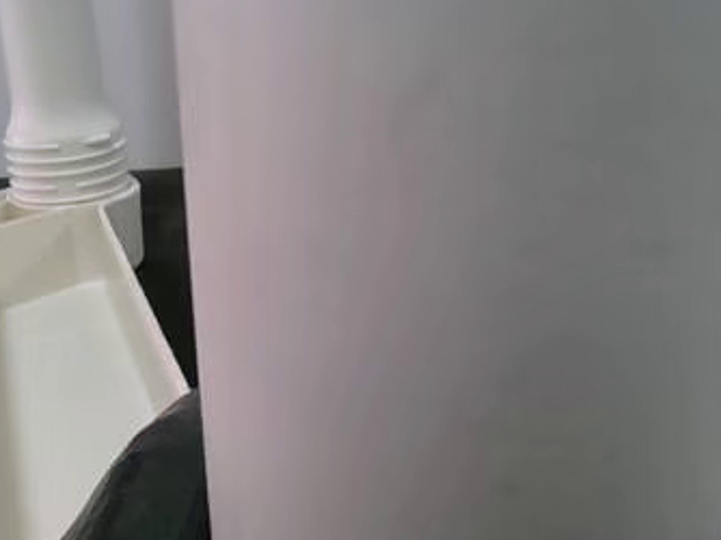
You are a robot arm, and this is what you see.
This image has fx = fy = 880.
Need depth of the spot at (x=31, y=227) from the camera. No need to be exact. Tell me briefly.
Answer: Roughly 33 cm from the viewpoint.
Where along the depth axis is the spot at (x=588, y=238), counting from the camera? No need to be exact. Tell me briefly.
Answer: The spot at (x=588, y=238) sits about 5 cm away.
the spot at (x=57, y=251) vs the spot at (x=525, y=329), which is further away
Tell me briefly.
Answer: I'd go with the spot at (x=57, y=251).
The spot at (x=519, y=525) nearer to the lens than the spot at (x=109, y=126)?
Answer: yes
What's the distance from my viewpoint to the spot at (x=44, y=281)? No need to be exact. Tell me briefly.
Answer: That's 34 cm.
